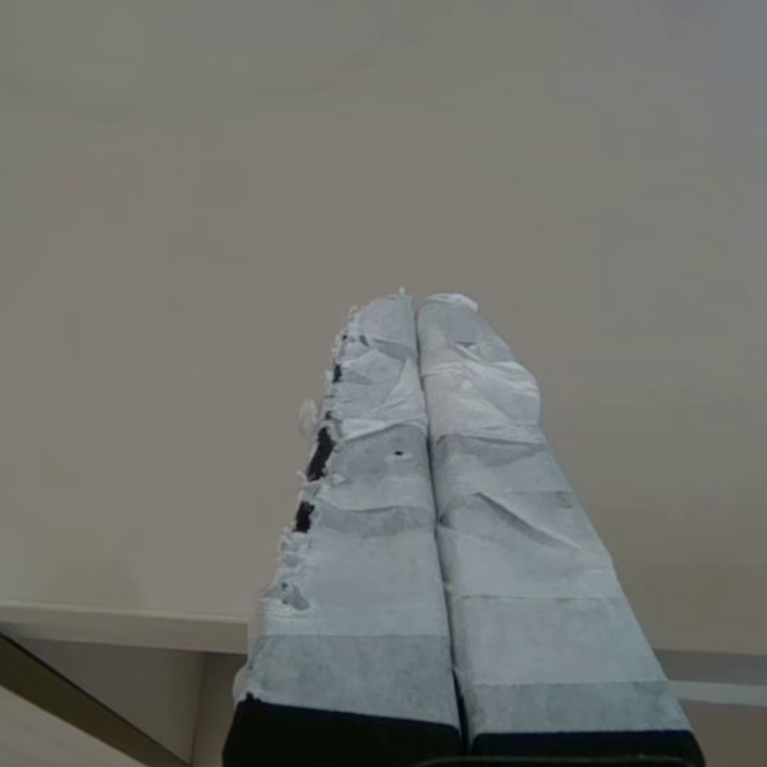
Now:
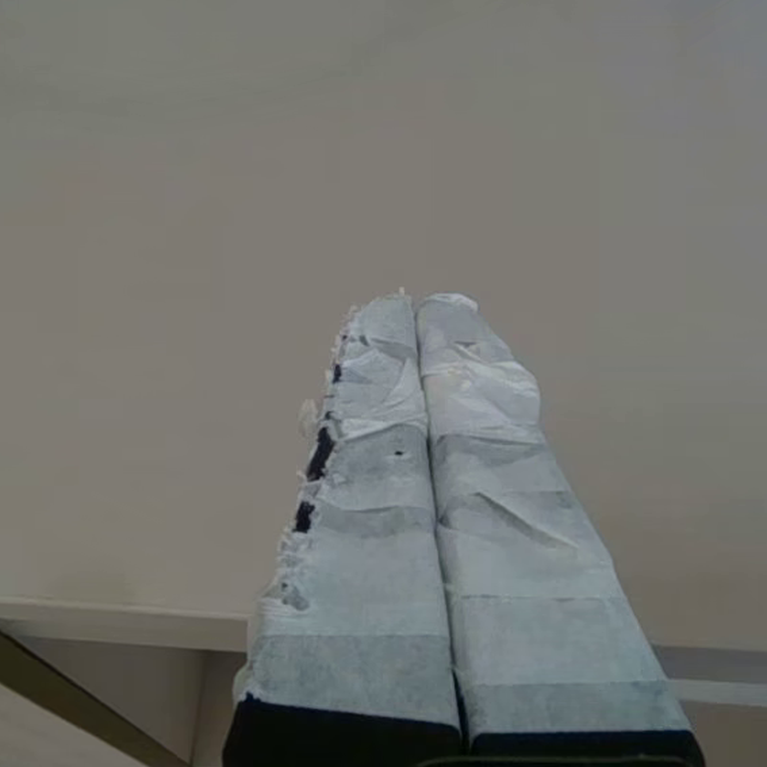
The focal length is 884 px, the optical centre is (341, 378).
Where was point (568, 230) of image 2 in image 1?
[570, 231]
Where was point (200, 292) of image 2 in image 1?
[201, 294]
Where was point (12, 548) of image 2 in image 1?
[14, 552]
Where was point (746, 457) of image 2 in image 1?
[749, 459]
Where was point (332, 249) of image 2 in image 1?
[333, 250]
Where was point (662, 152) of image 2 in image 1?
[664, 152]
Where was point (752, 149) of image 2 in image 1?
[755, 149]
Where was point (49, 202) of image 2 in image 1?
[49, 203]
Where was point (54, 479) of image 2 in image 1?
[55, 482]
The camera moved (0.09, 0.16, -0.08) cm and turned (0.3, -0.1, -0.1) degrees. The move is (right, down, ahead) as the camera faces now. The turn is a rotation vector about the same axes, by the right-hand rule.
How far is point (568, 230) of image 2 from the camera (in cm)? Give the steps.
Match in image 1: (570, 231)
Lens distortion: small
Corrected for the turn = (570, 231) rotated by (-0.3, 0.1, 0.1) degrees = (572, 236)
Shift in y = 236 − 230 = 6 px, too small to triangulate
Estimated depth ≈ 27.1 cm
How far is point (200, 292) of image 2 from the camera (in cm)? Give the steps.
Match in image 1: (201, 294)
Lens distortion: small
Corrected for the turn = (201, 294) rotated by (-0.3, 0.1, 0.1) degrees = (203, 298)
Shift in y = 298 − 292 = 6 px, too small to triangulate
Estimated depth ≈ 25.9 cm
